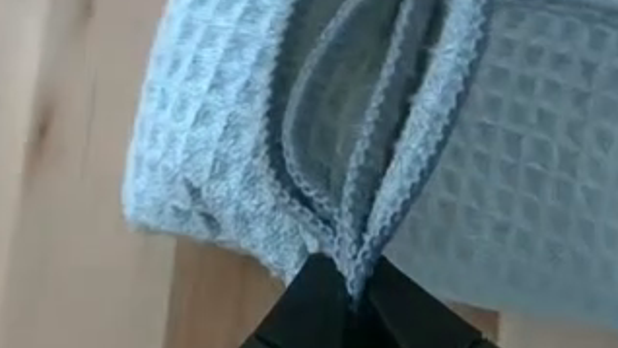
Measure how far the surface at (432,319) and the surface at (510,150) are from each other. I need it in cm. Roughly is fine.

9 cm

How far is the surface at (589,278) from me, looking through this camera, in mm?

154 mm

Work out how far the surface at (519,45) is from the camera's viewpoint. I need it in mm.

157 mm

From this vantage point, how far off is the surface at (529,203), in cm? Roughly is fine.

15 cm

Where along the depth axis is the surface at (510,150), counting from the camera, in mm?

154 mm

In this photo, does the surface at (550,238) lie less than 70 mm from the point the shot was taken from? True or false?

False

